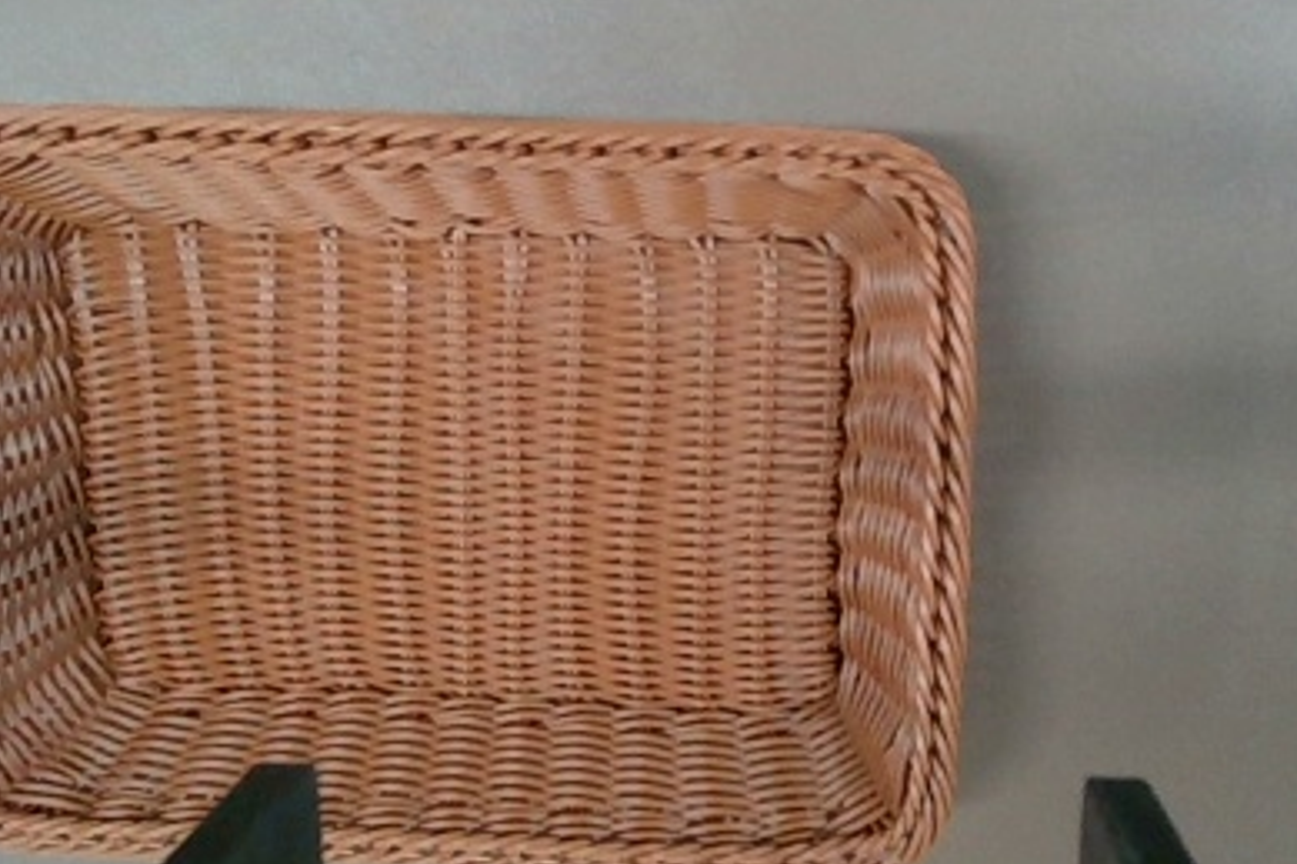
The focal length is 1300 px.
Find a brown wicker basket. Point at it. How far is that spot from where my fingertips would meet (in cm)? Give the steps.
Where the fingertips would meet: pixel (703, 846), depth ≈ 16.4 cm
Brown wicker basket: pixel (488, 468), depth ≈ 46.1 cm
Ahead = object depth - fingertip depth = 46.1 - 16.4 = 29.7 cm
Right of the fingertips ≈ -9.5 cm
Down from the fingertips ≈ -2.3 cm
Distance = sqrt(ahead^2 + right^2 + down^2) = sqrt(29.7^2 + (-9.5)^2 + (-2.3)^2) = 31.3 cm
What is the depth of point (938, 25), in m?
0.438
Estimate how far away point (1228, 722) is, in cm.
48.0
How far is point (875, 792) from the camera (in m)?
0.438
